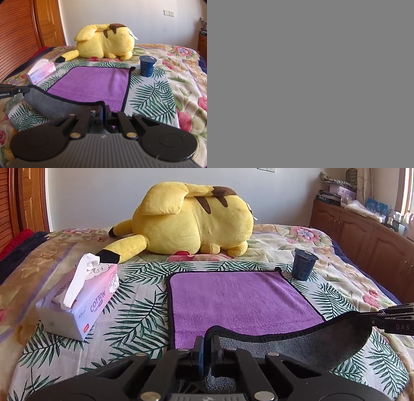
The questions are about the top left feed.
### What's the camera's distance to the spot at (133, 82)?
12.6 in

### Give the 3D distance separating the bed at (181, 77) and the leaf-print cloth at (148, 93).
9.3 in

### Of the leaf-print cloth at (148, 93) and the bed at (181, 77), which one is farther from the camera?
the bed

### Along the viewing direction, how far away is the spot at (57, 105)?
6.9 in

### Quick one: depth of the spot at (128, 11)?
42.5 in

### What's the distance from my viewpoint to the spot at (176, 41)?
41.3 in

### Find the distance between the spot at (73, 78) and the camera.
14.7 in

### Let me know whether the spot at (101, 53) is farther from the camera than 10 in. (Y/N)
Y

